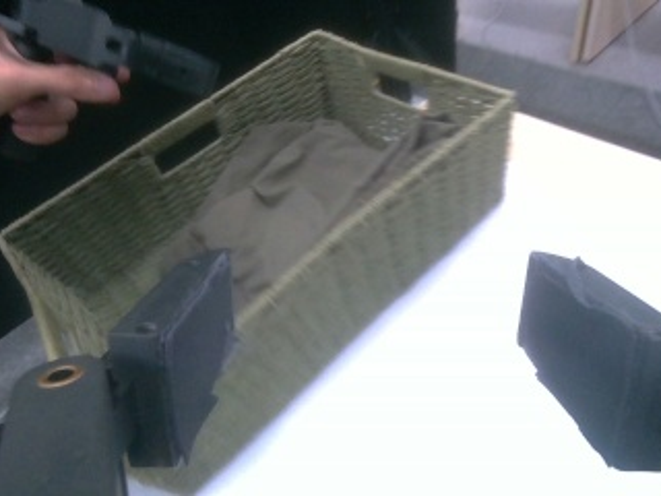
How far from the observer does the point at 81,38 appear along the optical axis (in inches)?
10.41

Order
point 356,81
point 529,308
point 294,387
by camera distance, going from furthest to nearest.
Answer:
point 356,81, point 294,387, point 529,308

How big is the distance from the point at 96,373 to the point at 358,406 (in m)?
0.301

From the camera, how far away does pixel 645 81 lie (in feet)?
4.809

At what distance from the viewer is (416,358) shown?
35.5 centimetres

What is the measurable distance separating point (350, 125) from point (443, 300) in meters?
0.277

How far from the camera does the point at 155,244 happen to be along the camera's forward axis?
19.81 inches

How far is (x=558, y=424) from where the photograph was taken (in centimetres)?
30.0

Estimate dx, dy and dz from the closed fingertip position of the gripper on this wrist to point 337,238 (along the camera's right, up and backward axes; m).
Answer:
(-0.005, 0.013, -0.183)

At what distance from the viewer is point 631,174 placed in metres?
0.441

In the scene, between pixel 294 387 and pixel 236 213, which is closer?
pixel 294 387

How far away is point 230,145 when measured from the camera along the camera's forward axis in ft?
1.651

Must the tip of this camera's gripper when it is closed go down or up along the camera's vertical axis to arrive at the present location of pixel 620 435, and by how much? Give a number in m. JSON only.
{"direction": "down", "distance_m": 0.023}

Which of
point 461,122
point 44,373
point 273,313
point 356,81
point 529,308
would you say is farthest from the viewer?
point 356,81

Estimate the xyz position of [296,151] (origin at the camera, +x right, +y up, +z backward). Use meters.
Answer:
(-0.041, 0.115, -0.539)

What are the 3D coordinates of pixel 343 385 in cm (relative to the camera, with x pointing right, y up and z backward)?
(1.1, -10.9, -35.7)

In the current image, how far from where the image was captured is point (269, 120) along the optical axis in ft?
1.705

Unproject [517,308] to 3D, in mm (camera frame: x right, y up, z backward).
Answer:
(151, -49, -360)

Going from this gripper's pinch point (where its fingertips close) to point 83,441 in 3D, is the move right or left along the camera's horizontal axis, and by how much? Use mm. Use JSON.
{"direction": "left", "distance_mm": 39}

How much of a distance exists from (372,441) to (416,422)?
0.112 feet

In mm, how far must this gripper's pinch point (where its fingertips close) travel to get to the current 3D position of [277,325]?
198

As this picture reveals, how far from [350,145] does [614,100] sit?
1333mm

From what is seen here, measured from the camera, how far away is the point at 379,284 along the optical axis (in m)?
0.361

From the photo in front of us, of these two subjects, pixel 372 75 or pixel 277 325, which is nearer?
pixel 277 325

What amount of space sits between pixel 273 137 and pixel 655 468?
50.5 cm

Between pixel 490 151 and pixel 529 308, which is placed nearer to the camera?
pixel 529 308

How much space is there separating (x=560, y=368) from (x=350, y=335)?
0.292m
